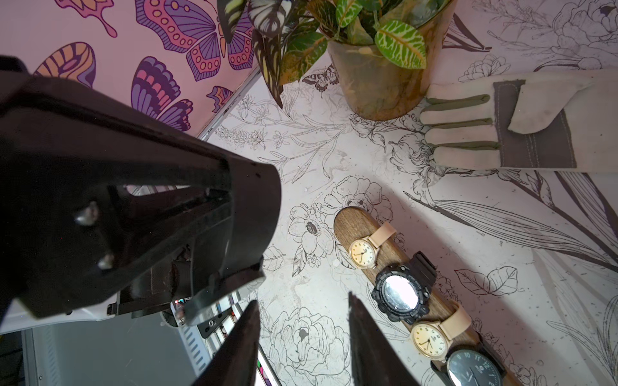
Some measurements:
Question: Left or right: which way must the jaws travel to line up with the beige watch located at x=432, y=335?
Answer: right

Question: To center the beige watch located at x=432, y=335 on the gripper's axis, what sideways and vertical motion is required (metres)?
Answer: right 0.125, down 0.126

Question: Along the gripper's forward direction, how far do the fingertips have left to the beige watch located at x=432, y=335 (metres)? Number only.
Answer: 0.069

